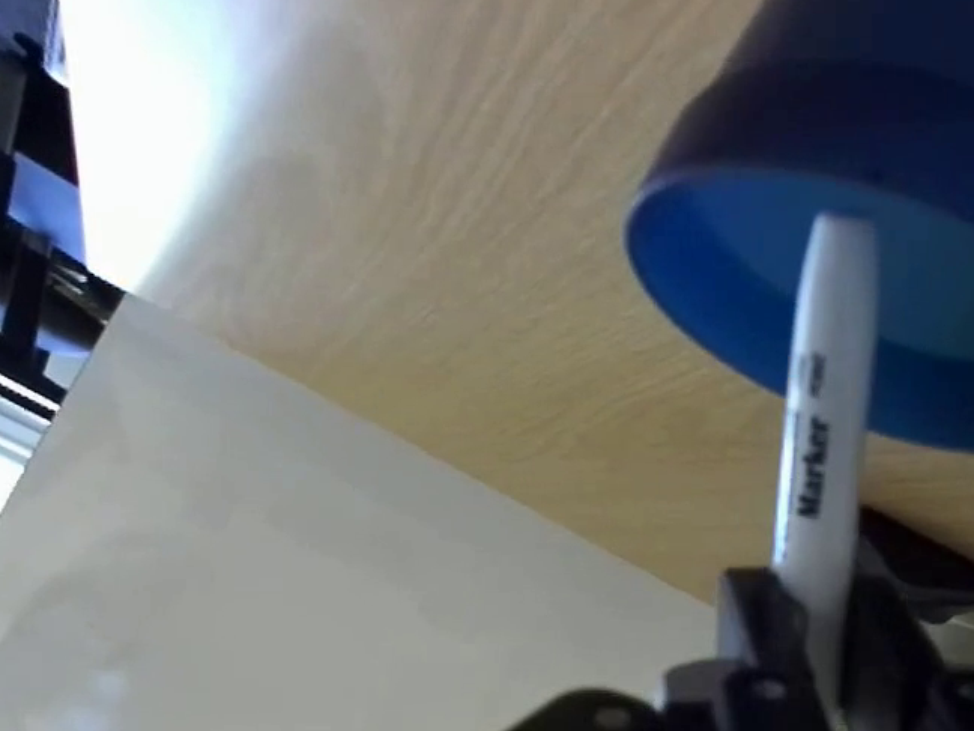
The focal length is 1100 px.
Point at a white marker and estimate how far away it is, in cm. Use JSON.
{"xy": [827, 403], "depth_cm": 14.8}
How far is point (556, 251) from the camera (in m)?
0.402
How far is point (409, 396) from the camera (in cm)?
71.2
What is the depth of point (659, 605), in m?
1.066
